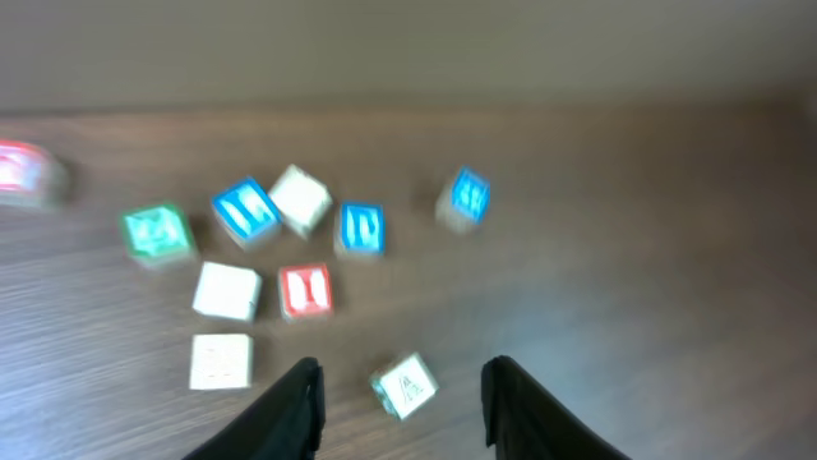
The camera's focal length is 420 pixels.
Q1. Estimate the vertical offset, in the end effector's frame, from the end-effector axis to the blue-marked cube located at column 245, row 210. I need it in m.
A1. down: 0.04

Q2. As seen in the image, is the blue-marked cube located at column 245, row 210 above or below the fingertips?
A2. above

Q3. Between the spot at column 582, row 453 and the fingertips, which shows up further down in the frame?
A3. the spot at column 582, row 453

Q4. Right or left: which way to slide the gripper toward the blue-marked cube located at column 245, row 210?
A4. left

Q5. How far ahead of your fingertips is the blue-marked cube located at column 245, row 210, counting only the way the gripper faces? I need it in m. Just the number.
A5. 0.18

